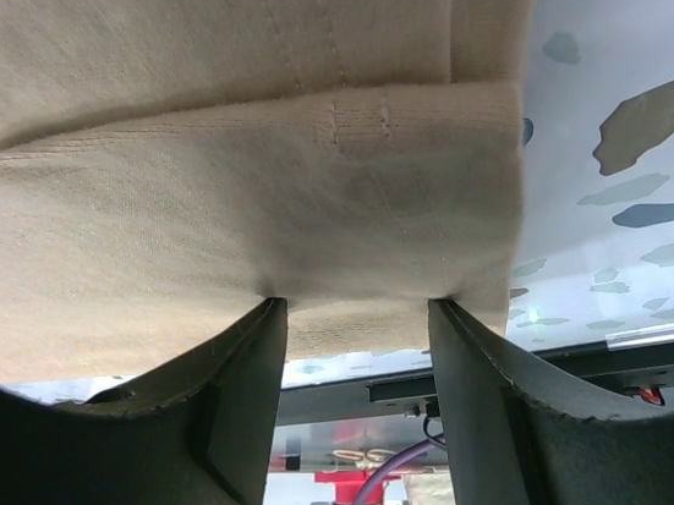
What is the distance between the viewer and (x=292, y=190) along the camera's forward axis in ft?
0.294

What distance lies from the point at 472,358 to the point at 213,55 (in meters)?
0.068

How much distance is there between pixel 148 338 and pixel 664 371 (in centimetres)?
23.9

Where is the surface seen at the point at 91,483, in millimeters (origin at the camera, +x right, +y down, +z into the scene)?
(-25, 23, 50)

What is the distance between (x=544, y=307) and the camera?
16.7 cm

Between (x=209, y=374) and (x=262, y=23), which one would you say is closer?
(x=262, y=23)

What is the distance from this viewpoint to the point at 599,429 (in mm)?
44

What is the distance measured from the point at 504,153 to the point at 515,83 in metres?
0.013

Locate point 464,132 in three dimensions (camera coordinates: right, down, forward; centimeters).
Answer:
(2.0, -1.9, 7.3)

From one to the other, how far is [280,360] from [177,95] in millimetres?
84

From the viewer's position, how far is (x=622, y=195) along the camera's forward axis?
99mm

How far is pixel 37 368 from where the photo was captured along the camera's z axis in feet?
0.649

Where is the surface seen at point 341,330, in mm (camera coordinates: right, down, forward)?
(2, 27, 166)

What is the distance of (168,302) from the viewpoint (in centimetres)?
13.9

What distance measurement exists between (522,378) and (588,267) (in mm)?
70

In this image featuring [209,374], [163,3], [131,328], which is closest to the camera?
[163,3]

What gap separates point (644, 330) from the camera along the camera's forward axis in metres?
0.198

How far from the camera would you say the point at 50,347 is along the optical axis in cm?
17.3

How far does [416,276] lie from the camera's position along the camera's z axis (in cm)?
12.4

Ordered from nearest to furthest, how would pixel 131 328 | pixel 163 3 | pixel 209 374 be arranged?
1. pixel 163 3
2. pixel 209 374
3. pixel 131 328

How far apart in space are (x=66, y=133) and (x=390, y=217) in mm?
59

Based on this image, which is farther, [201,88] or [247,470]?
[247,470]

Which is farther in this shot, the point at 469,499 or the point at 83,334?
the point at 83,334
